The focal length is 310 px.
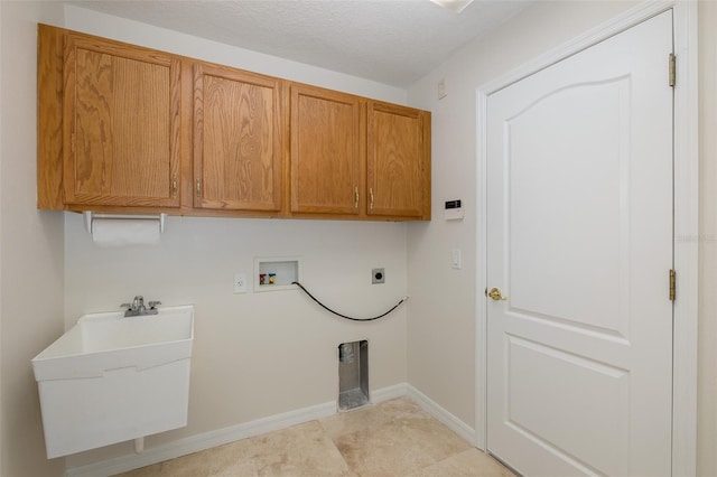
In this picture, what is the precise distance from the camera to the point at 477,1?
1604 millimetres

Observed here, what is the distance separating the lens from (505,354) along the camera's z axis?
5.86ft

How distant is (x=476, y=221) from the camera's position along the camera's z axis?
75.7 inches

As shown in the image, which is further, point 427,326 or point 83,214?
point 427,326

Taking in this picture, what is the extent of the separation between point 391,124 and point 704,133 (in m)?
1.51

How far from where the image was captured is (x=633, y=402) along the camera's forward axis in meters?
1.26

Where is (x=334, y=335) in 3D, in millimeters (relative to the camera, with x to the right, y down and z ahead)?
(-183, 735, 2365)

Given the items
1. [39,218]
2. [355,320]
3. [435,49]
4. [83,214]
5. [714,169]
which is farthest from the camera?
[355,320]

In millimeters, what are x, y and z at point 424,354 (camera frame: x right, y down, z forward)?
(509, 901, 2424)

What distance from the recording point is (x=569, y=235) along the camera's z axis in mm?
1468

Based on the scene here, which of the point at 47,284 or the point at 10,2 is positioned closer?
the point at 10,2

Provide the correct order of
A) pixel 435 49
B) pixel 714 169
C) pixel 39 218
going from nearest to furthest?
pixel 714 169
pixel 39 218
pixel 435 49

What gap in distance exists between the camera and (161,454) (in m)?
1.83

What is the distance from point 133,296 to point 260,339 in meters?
0.79

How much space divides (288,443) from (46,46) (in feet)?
7.94

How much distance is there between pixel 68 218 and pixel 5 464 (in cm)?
111

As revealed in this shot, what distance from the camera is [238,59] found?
2025mm

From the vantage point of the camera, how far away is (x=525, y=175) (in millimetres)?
1663

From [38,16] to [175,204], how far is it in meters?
0.97

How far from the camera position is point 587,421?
1.41 m

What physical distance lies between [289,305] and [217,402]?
740 mm

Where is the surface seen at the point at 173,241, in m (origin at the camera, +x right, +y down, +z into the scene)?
(-1.12, 0.02, 1.88)

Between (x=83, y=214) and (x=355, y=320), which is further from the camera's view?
(x=355, y=320)
